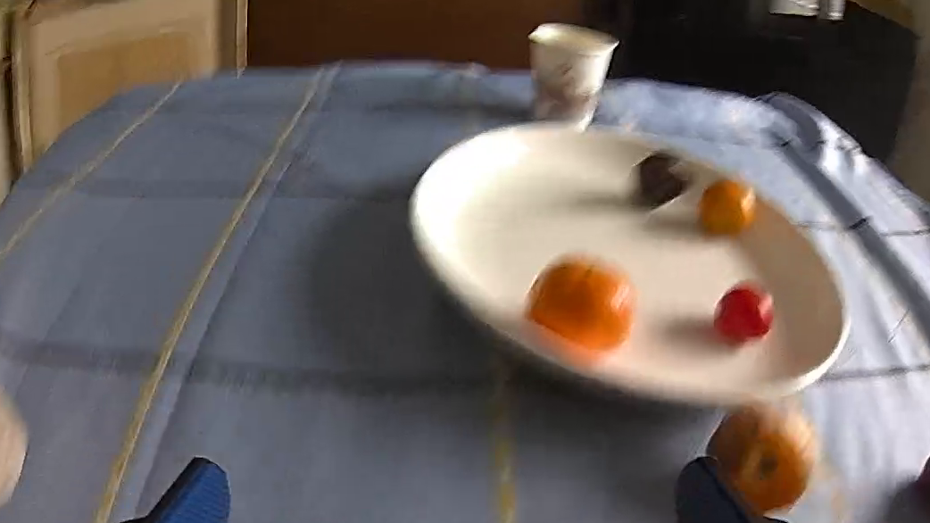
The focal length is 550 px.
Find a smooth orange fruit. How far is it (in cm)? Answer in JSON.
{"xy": [581, 301], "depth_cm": 21.9}
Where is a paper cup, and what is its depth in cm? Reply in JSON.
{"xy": [571, 59], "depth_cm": 42.0}
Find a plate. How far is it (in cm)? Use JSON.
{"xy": [511, 200], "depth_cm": 34.5}
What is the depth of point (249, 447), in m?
0.21
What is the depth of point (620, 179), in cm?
37.8
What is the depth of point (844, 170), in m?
0.48
